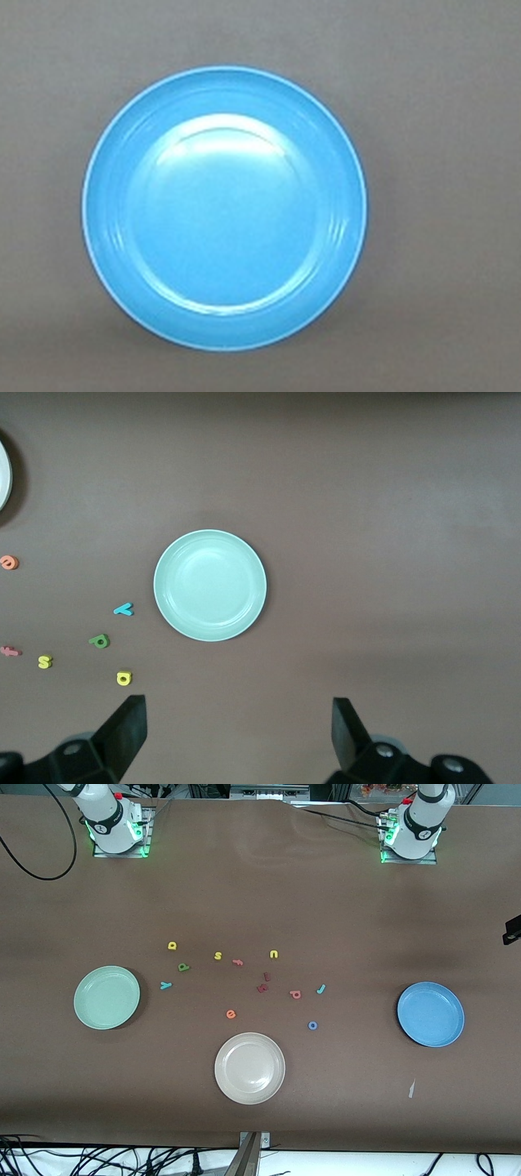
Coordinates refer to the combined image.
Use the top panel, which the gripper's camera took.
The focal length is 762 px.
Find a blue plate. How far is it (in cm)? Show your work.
Position in the image: (224, 210)
Edges: (81, 209), (367, 209)
Span in the image = 367 - 81 = 286 px
True span ≈ 19.9 cm
Depth = focal length * true span / span in the image = 762 * 19.9 / 286 = 53.0 cm
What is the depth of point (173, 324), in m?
0.546
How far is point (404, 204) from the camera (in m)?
0.552
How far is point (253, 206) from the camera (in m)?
0.545
